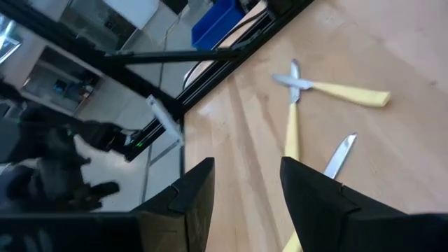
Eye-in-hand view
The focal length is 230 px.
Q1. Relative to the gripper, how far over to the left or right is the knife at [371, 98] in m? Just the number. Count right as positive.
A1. 0.171

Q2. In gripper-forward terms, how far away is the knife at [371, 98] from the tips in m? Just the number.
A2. 0.179

